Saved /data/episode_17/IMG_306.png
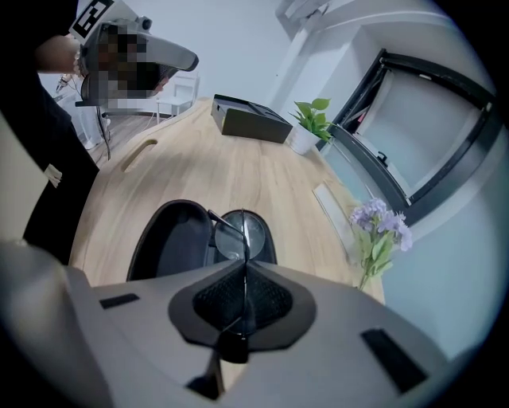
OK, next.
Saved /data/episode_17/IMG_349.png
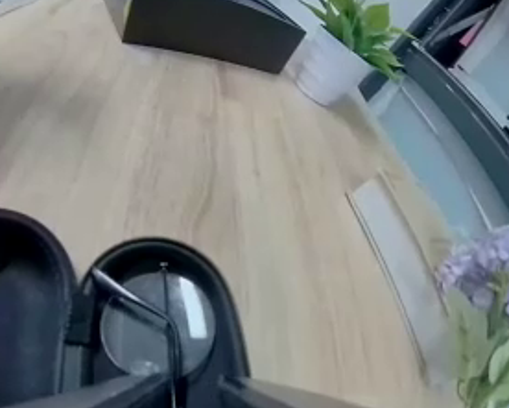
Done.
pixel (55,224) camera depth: 5 inches
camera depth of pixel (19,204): 5 inches
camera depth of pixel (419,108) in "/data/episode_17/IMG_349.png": 37 inches
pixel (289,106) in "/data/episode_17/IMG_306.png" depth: 42 inches
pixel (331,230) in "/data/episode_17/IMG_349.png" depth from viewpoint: 11 inches
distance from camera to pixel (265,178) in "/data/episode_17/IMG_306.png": 11 inches
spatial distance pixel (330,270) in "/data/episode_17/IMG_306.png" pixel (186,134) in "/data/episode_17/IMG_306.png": 18 inches
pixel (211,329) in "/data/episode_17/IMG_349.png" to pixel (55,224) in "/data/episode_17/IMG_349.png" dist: 4 inches
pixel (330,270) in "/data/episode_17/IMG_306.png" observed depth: 8 inches
